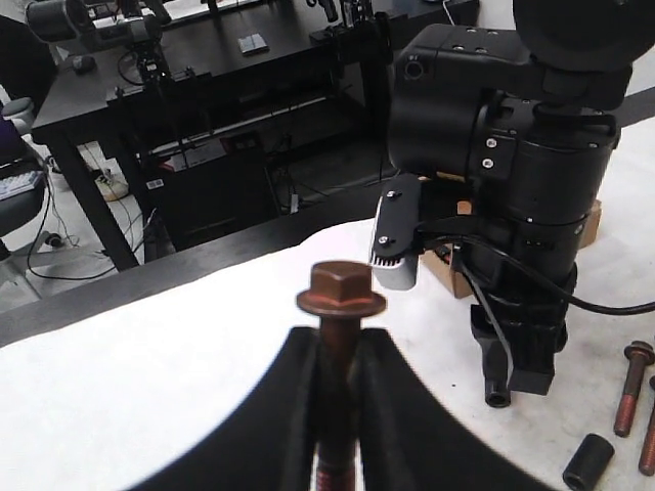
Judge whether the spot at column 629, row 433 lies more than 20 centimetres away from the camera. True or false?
true

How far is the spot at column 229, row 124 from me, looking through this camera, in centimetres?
about 283.7 centimetres

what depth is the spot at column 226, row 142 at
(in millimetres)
about 1797 millimetres

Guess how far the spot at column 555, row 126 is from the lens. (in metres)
about 0.249 metres

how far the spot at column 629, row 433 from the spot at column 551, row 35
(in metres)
about 0.265 metres

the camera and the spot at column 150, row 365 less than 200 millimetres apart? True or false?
false

